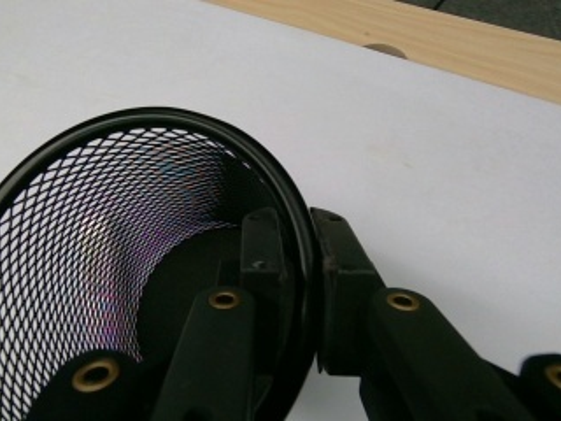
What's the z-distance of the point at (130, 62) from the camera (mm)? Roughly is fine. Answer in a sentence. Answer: I'd say 318 mm.
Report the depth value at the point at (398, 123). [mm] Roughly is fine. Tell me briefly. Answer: Depth: 274 mm.
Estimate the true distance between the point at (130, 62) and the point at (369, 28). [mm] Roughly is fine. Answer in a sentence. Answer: That's roughly 214 mm.
